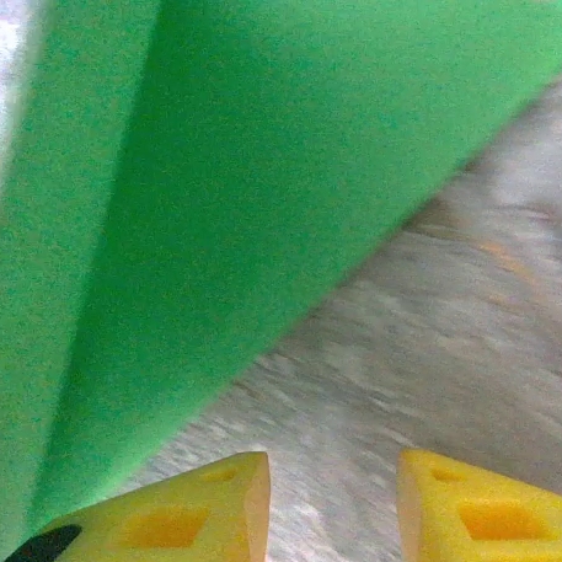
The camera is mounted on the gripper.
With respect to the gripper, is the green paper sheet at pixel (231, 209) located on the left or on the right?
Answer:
Hmm, left.
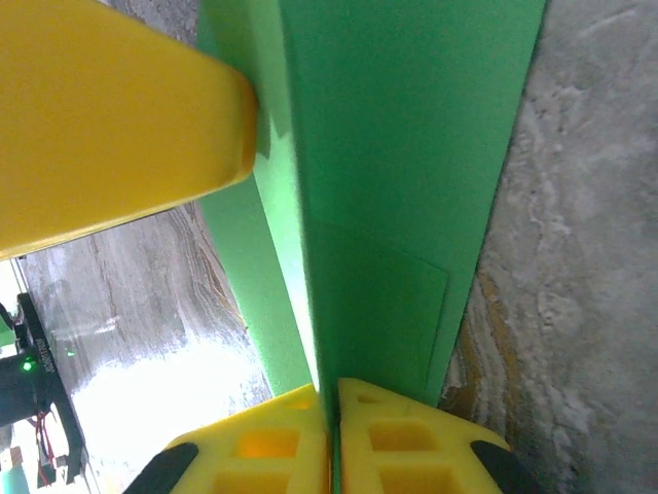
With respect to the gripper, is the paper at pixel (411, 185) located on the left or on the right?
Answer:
Hmm, right.
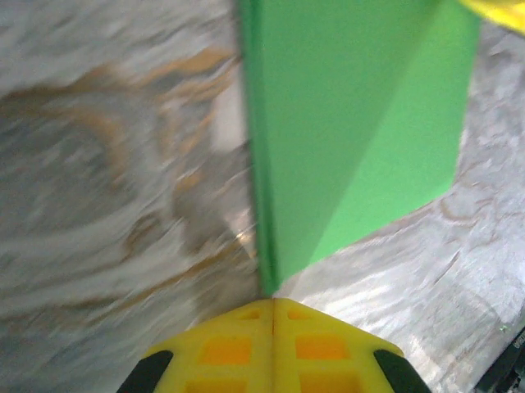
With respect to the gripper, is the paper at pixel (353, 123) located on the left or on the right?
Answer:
Hmm, right.
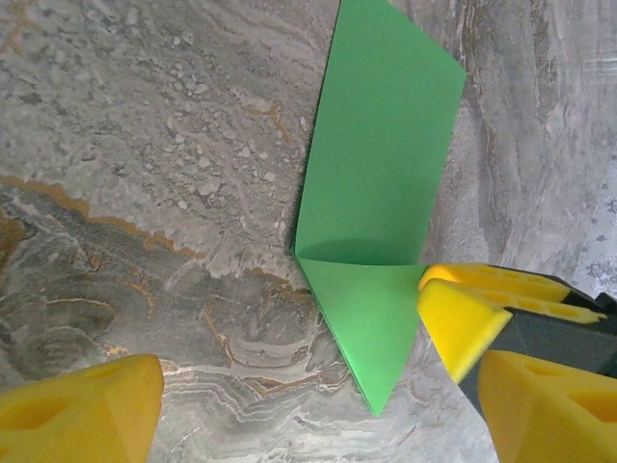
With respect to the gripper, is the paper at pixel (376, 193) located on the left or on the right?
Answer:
Hmm, right.
